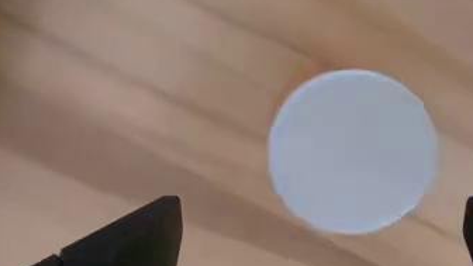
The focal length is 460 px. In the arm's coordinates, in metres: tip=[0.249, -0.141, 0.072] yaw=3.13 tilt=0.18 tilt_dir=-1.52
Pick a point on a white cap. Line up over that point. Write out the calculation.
White cap: pixel (352, 147)
Going straight down, the gripper lands at: (324, 189)
Error right in the image ≈ 0.008 m
Error up in the image ≈ 0.011 m
Image right, in the arm's axes = (cos(yaw), sin(yaw)) = (cos(3.13), sin(3.13)) = (-1.000, 0.012)
Image up, in the arm's axes = (-sin(yaw), cos(yaw)) = (-0.012, -1.000)
Move = error right × image right + error up × image up = 0.008 × (-1.000, 0.012) + 0.011 × (-0.012, -1.000) = (-0.008, -0.011) m
Target = tip + move = (0.249, -0.141) + (-0.008, -0.011) = (0.241, -0.152) m
Length of the move = √((-0.008)² + (-0.011)²) = 0.014 m
Lined up already (within 0.02 m)? 0.014 < 0.02, so yes
